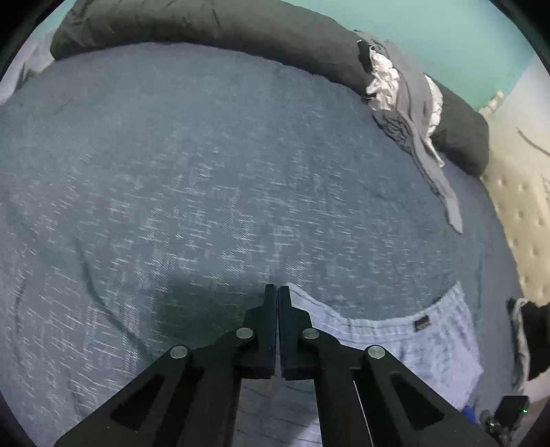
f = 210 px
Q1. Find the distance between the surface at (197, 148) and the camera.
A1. about 19.4 cm

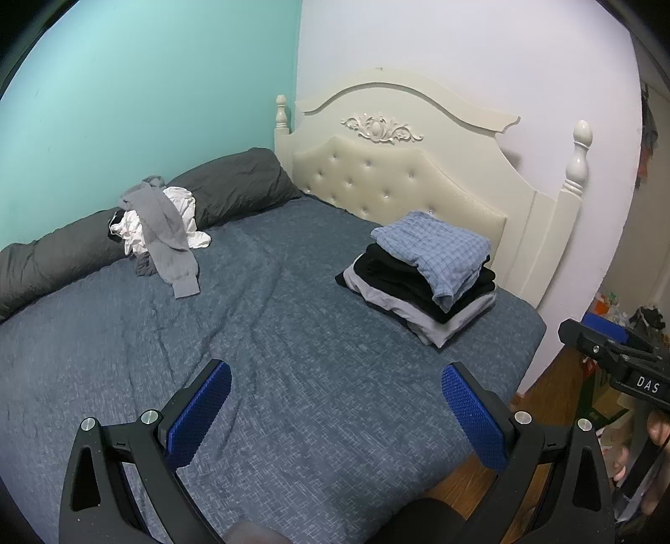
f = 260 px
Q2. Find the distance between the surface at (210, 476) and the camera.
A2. about 29.2 cm

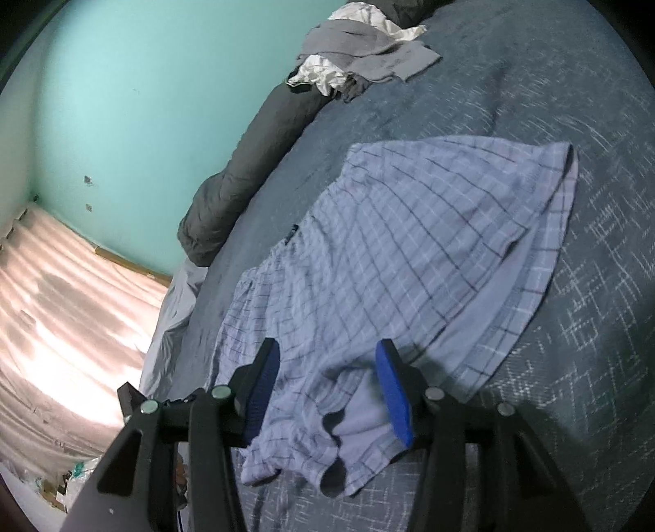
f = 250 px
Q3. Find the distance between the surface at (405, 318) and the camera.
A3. about 13.2 cm

